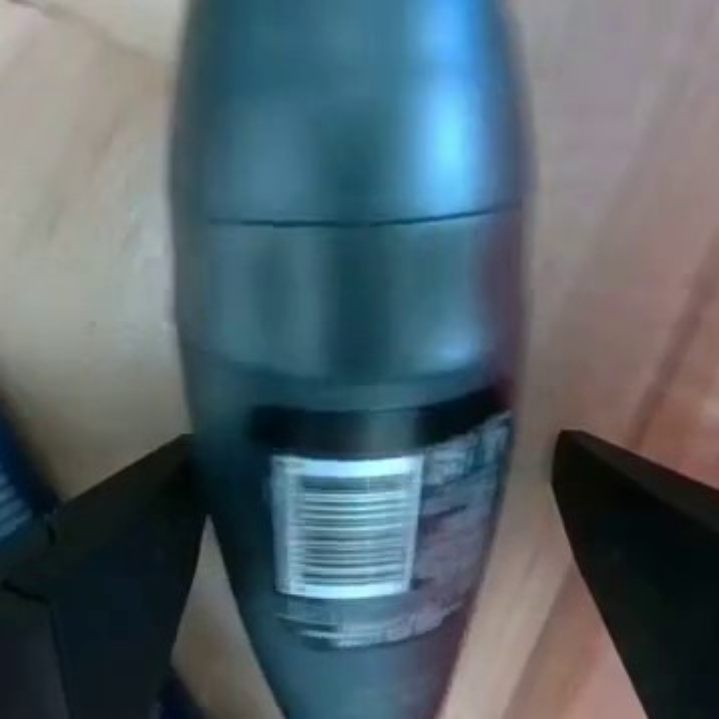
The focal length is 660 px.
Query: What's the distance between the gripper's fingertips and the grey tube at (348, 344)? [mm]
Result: 38 millimetres
